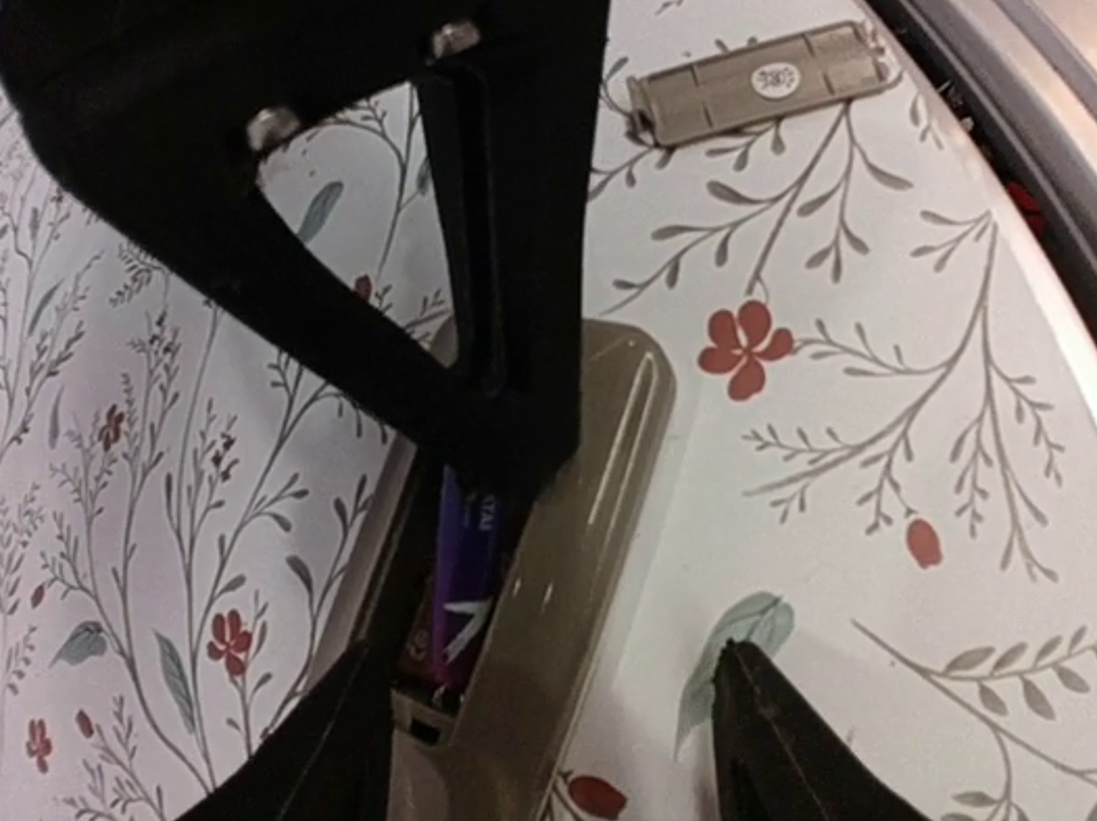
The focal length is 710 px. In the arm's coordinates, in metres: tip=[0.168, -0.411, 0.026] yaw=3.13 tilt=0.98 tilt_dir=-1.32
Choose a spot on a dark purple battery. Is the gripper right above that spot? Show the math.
Dark purple battery: at (470, 513)
Where the gripper would land: (578, 674)
Offset right in the picture ≈ -0.011 m
Offset up in the picture ≈ 0.024 m
Picture right, in the arm's axes = (cos(yaw), sin(yaw)) = (cos(3.13), sin(3.13)) = (-1.000, 0.012)
Picture up, in the arm's axes = (-sin(yaw), cos(yaw)) = (-0.012, -1.000)
Move = offset right · picture right + offset up · picture up = -0.011 · (-1.000, 0.012) + 0.024 · (-0.012, -1.000) = (0.011, -0.024) m
Goal = tip + move = (0.168, -0.411) + (0.011, -0.024) = (0.179, -0.435) m
Distance to move = √(0.011² + (-0.024)²) = 0.026 m
Lined up (within 0.02 m)? 0.026 ≥ 0.02, so no
